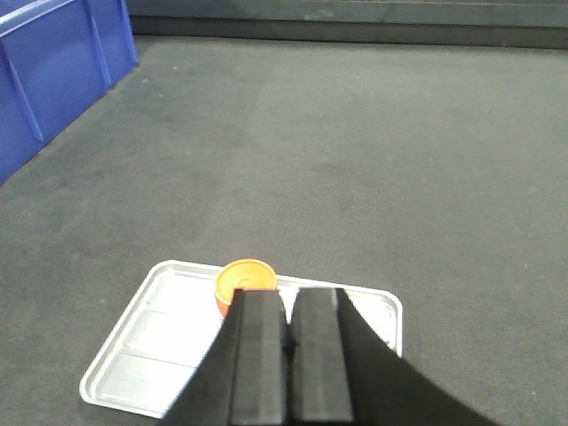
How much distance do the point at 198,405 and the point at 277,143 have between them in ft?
1.816

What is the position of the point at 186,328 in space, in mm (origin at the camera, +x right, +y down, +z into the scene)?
(-83, 113, 381)

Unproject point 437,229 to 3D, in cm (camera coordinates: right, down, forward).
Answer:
(16.2, 3.3, 46.8)

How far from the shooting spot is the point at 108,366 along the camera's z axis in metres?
0.356

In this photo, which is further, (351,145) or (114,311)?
(351,145)

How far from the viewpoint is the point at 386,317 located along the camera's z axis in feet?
1.254

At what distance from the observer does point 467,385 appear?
1.099ft

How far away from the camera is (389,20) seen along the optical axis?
2.794 feet

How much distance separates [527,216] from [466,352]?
0.649ft

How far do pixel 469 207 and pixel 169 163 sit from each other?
0.372 meters

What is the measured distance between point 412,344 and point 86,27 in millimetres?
633

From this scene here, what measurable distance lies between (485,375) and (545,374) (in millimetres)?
45

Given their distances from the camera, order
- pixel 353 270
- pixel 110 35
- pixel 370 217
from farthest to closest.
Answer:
pixel 110 35 > pixel 370 217 > pixel 353 270

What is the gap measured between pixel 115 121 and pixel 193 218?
0.905 feet

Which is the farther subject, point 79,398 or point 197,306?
point 197,306

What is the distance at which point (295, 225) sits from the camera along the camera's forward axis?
48.1 cm

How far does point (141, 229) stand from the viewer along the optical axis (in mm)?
483

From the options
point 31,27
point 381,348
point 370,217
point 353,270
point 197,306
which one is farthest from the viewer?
point 31,27

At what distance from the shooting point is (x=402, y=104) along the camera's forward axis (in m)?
0.687

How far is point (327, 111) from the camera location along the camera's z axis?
0.679m

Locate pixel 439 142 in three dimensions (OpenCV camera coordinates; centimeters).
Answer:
(21.1, -7.5, 59.9)

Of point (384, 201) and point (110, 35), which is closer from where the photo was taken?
point (384, 201)

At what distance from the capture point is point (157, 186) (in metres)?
0.542
